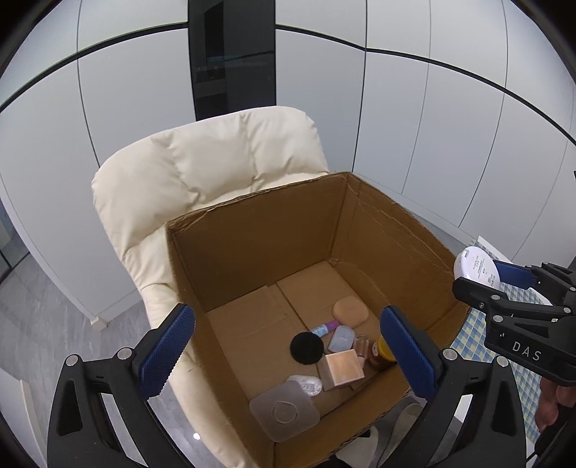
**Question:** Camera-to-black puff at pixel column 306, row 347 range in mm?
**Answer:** 331 mm.

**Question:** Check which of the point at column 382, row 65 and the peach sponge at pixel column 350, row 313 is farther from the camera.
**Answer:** The point at column 382, row 65.

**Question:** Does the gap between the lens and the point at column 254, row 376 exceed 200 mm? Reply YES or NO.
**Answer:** YES.

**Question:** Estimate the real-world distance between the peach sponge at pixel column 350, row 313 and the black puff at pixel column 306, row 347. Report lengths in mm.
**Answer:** 106 mm.

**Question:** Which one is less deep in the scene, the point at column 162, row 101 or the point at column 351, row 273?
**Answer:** The point at column 351, row 273.

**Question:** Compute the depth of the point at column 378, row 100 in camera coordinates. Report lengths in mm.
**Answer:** 1120 mm.

